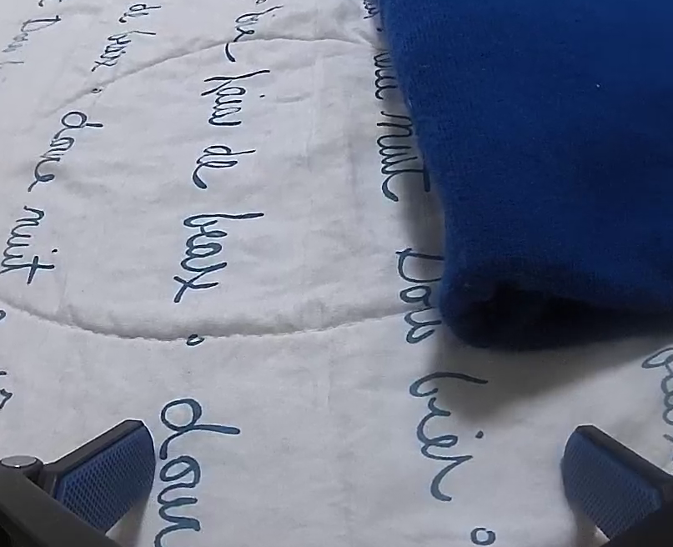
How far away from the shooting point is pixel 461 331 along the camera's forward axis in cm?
15.5

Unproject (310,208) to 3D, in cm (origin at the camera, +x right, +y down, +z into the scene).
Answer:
(-0.8, -2.1, 20.0)

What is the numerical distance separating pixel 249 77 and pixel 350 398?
0.153 meters

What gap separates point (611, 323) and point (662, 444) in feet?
0.120

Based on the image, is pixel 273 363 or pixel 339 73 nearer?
pixel 273 363

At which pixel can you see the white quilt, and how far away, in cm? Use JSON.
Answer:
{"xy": [77, 160], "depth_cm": 22.0}

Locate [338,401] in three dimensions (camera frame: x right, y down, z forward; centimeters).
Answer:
(0.0, 3.2, 15.6)

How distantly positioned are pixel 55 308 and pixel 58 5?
0.232 m

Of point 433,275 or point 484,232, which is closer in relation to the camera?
point 484,232

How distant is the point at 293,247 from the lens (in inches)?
7.45

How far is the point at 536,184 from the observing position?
15.2 cm

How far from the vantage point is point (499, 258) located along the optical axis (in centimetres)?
13.8

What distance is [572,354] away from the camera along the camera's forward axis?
162 millimetres

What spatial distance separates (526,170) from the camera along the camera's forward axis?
0.503 ft

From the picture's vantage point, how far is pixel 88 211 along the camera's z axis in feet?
0.664

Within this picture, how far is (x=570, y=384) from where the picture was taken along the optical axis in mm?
156

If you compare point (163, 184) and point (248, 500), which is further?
point (163, 184)

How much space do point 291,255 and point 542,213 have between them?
7.6 cm
